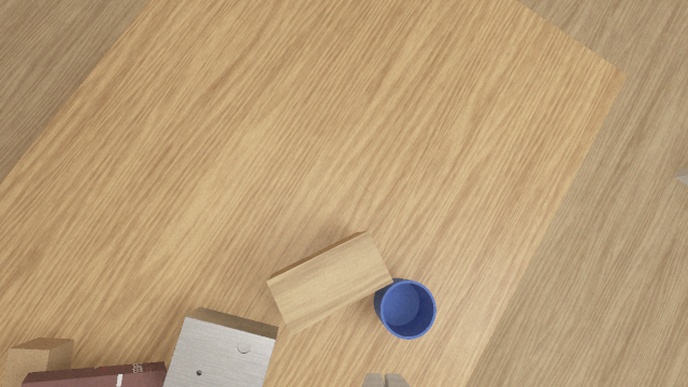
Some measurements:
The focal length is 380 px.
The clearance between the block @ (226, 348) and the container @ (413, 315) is 112 millimeters.
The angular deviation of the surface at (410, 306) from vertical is 90 deg.
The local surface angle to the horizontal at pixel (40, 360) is 0 deg.
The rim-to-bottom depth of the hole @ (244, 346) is 4 millimeters.
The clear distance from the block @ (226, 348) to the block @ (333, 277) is 19 millimeters.
